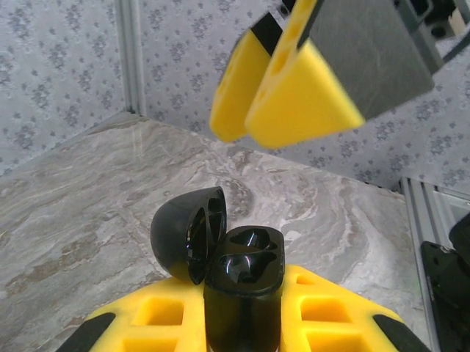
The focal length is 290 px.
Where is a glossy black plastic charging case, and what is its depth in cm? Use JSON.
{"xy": [188, 227], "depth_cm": 6.3}
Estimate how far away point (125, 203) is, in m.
0.488
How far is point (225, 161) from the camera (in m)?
0.625
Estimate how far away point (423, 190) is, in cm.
62.6
